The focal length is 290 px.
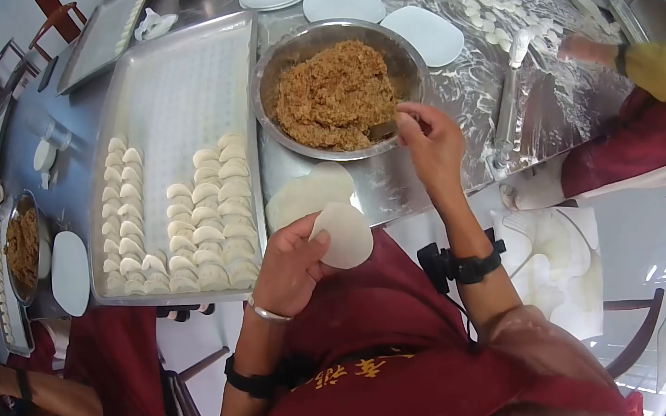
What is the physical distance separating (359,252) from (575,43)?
24.56 inches

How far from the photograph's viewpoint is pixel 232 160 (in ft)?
1.466

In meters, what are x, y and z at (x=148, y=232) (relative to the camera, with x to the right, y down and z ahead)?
(-0.343, 0.050, 0.444)

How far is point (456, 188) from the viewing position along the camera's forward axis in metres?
0.307

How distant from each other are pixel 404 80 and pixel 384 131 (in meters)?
0.121

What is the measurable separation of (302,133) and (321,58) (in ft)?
0.414

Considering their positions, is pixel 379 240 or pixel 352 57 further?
pixel 379 240

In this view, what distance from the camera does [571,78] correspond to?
1.672ft

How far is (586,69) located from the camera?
520mm

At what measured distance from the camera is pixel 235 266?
41.8cm

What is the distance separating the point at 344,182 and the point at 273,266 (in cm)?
21.2

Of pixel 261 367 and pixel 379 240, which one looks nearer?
pixel 261 367

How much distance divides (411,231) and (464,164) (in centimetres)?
63.7

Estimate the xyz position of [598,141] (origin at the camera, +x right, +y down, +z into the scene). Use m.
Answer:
(0.682, -0.162, 0.478)

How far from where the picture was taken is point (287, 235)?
12.26 inches

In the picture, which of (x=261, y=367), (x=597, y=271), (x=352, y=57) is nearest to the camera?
(x=261, y=367)

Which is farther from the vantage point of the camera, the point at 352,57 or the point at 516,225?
the point at 516,225

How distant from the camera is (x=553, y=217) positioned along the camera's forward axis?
0.547 m

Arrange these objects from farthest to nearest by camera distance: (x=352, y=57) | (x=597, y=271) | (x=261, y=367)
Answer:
(x=597, y=271) → (x=352, y=57) → (x=261, y=367)

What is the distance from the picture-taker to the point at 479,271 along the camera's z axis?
30.2cm

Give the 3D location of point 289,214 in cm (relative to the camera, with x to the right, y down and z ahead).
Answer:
(-6.9, 1.0, 44.8)

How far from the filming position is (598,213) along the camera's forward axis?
0.901m

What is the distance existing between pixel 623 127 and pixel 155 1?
1.403 meters
